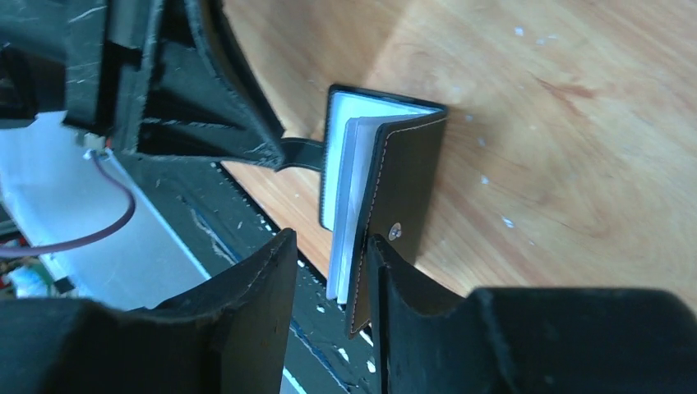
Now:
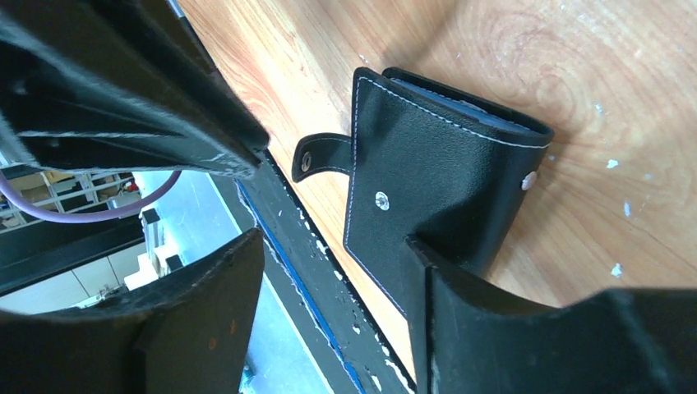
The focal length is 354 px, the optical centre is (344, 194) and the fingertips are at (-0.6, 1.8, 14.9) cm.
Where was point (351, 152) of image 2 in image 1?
[321, 153]
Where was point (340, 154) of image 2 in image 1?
[306, 154]
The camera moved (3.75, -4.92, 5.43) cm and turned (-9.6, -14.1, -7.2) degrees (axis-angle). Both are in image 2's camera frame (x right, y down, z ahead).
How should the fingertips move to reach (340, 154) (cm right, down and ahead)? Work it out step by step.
Match in image 1: (306, 154)
Lens distortion: small
With the camera's turn undone = (306, 154) rotated by (9.6, 14.1, 7.2) degrees = (403, 93)
Shift in x = 403 - 340 = 63 px
Pixels from centre = 403 - 344 = 59 px
Depth = (focal length × move right - pixels from centre × move ahead) / shift = (354 × 3.75 - 59 × 5.43) / 63 = (1327.5 - 320.37) / 63 = 1007.13 / 63 = 16.0 cm
Right of the camera = (x - centre x) × depth / focal length = (340 - 344) × 16.0 / 354 = -0.2 cm
Down from the camera = (y - centre y) × depth / focal length = (154 - 194) × 16.0 / 354 = -1.8 cm
From the fingertips = (right, down, depth) - fingertips = (-0.2, -1.8, 16.0) - (-0.6, 1.8, 14.9) = (0.4, -3.6, 1.1) cm
Between the fingers? no
